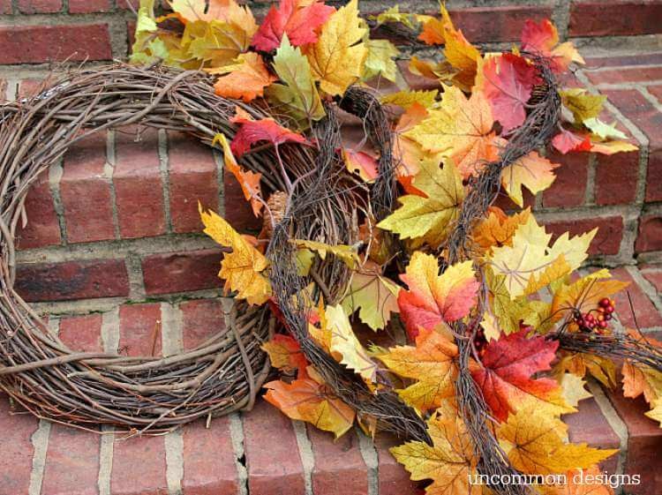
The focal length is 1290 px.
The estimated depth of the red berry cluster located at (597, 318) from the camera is 1.62 metres.
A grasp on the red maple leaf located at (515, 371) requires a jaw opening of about 0.10 metres.
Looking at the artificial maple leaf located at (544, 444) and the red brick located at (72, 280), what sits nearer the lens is the artificial maple leaf.
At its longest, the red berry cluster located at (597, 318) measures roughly 0.05 metres.
